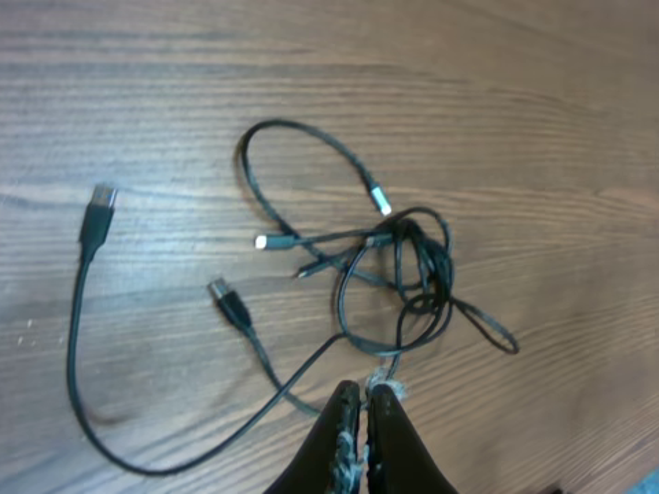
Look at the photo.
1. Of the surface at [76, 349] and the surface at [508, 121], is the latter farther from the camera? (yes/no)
yes
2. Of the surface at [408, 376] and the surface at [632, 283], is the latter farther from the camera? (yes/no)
yes
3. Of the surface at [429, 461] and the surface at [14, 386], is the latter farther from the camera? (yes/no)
yes
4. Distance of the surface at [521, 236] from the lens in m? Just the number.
0.507
